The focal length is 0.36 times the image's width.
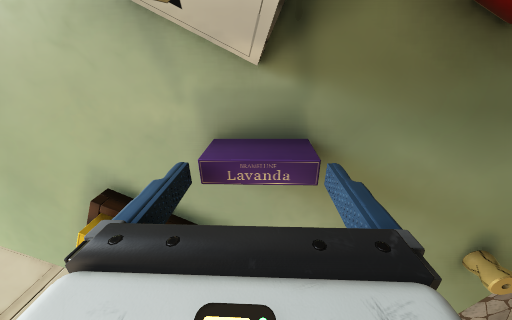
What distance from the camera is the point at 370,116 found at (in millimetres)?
199

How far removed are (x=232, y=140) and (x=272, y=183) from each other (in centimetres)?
6.8

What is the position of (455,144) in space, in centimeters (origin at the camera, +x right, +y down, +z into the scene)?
(20.8, -1.6, 20.6)

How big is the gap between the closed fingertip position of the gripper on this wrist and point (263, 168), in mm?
7

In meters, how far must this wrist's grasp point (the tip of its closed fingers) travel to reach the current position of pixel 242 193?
0.09

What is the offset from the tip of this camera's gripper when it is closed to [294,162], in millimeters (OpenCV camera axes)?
(31, -9, -1)

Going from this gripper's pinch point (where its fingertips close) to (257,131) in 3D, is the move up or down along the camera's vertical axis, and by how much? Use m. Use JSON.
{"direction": "up", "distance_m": 0.041}

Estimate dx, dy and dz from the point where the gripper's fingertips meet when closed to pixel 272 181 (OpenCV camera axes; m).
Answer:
(0.013, 0.008, 0.008)

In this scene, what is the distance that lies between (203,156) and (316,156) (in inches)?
3.81

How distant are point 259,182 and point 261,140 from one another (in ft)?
0.18

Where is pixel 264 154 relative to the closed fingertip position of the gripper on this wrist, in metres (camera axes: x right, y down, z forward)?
(0.007, -0.016, 0.010)

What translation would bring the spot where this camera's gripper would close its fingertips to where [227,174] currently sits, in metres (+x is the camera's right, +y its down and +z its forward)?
(-0.025, 0.001, 0.007)

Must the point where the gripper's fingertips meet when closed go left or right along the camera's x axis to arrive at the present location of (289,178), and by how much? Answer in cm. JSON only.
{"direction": "right", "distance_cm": 2.8}

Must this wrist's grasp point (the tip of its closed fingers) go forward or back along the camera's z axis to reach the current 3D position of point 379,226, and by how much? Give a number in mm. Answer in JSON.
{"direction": "back", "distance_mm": 72}

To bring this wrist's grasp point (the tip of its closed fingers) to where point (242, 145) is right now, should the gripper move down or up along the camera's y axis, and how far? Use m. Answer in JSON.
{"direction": "up", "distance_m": 0.025}

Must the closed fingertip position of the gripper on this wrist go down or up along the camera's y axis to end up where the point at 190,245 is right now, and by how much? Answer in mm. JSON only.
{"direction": "down", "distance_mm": 18}

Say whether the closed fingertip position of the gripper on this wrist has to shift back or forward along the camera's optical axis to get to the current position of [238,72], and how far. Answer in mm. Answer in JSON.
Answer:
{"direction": "forward", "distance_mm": 25}

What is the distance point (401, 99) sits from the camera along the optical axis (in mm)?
191

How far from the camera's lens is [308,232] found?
72mm

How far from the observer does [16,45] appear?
0.617ft
